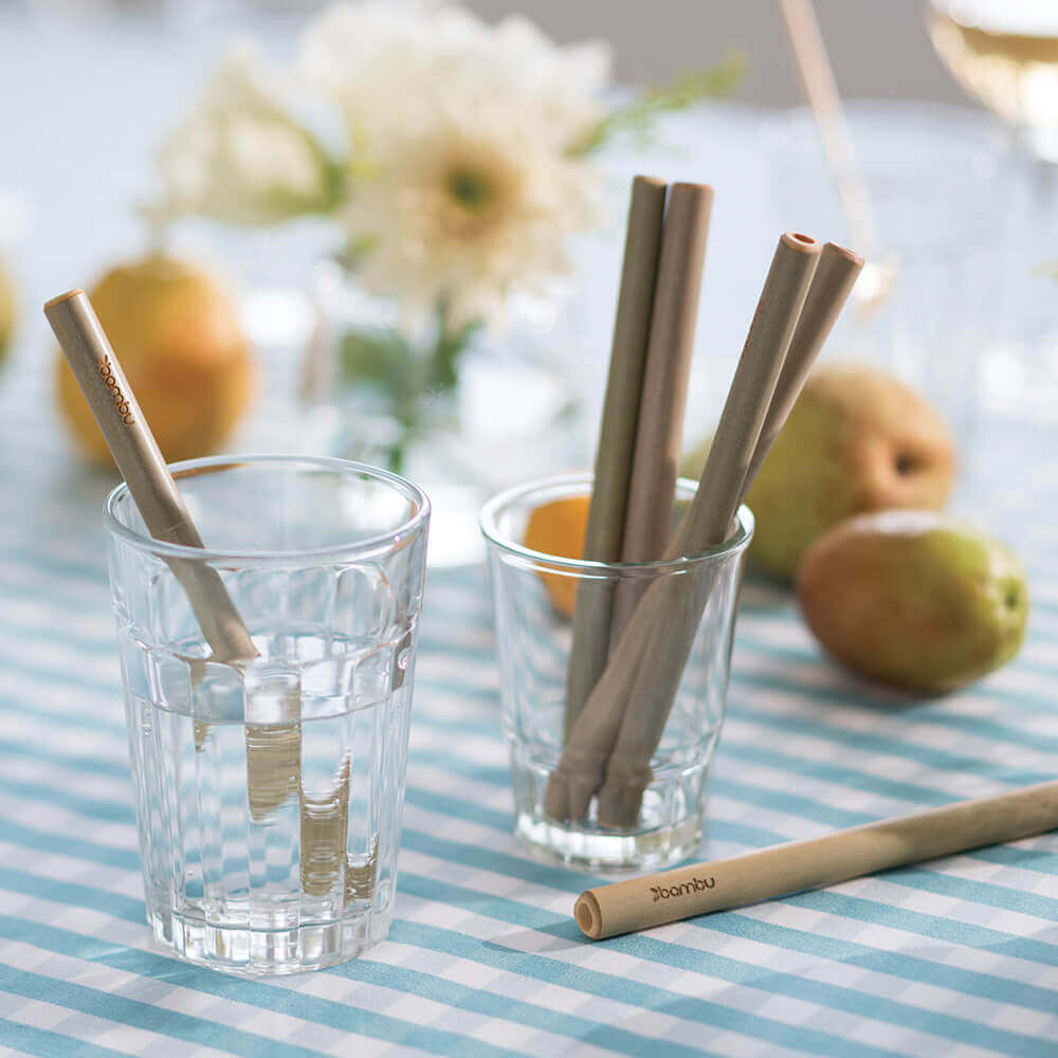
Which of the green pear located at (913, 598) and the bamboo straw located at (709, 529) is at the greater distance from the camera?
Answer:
the green pear
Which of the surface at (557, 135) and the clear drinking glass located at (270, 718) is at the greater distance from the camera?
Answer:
the surface at (557, 135)
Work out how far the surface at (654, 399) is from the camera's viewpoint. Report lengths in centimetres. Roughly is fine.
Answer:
~54 centimetres
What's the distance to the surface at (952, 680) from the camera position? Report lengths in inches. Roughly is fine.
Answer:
~25 inches
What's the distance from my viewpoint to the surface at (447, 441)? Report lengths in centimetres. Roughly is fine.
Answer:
~74 centimetres
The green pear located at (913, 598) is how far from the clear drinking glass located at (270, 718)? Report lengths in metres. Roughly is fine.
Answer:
~0.21 metres
